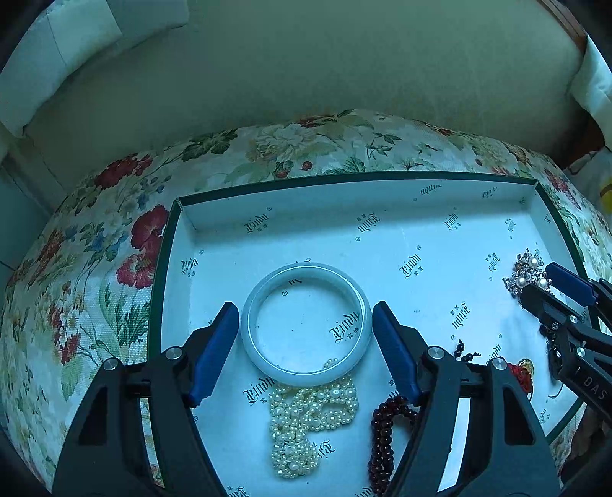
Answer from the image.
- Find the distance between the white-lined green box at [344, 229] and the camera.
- 6.2 inches
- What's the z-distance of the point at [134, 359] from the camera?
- 4.5 inches
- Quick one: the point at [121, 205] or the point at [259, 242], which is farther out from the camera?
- The point at [121, 205]
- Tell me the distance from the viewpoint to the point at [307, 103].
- 11.7 inches
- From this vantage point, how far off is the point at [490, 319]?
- 4.7 inches
